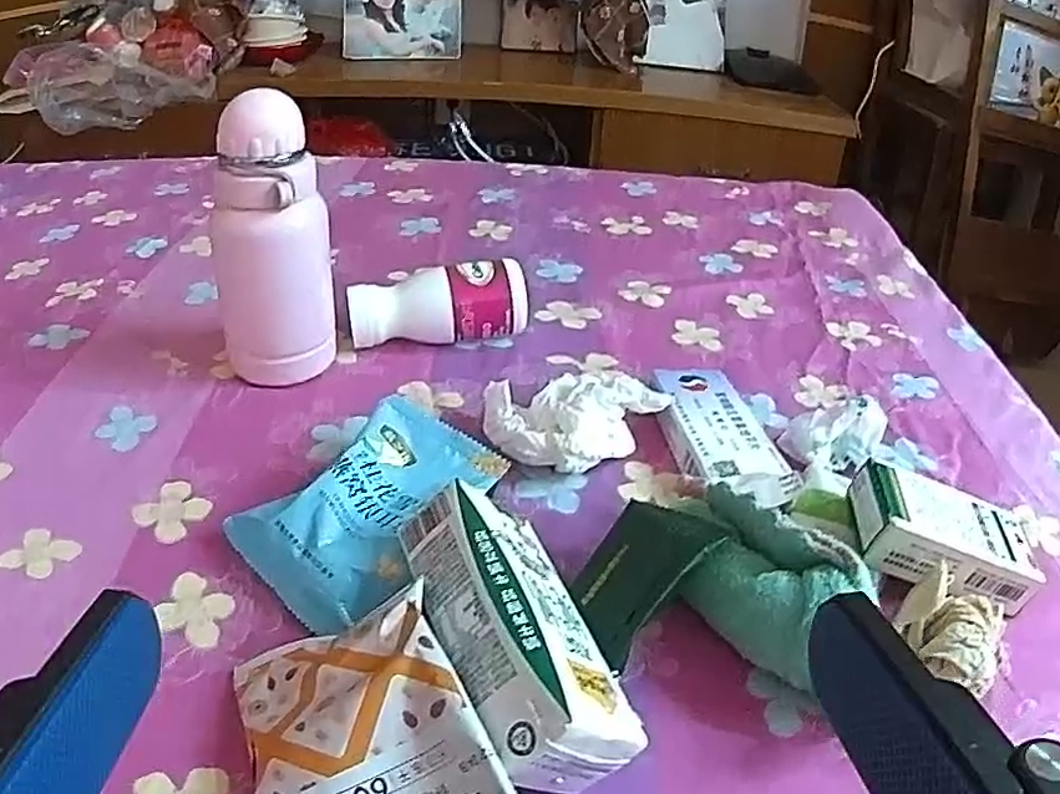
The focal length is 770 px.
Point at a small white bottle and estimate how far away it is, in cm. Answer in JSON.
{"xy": [439, 304], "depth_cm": 46.0}
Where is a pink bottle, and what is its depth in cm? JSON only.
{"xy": [270, 248], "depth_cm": 39.4}
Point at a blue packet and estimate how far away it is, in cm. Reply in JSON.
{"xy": [358, 509], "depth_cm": 32.6}
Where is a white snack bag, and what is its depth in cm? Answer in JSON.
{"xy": [383, 783], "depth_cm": 21.4}
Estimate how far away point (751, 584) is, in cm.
27.6
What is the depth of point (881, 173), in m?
1.588
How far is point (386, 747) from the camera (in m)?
0.221
